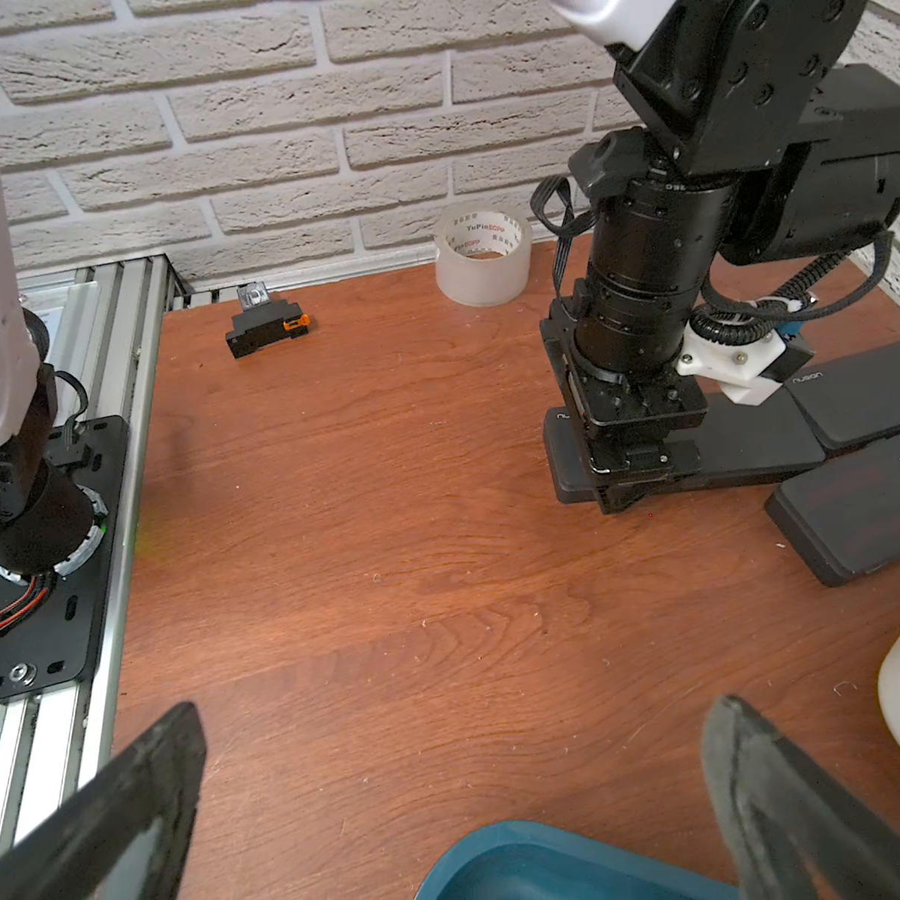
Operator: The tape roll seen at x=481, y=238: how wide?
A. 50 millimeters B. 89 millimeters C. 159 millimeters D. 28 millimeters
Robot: B
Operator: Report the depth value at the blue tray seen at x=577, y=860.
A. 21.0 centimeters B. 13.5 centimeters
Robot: A
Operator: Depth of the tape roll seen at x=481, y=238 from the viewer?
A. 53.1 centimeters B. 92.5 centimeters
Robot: A
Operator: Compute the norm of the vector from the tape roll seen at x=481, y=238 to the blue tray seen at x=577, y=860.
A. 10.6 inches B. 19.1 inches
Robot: B
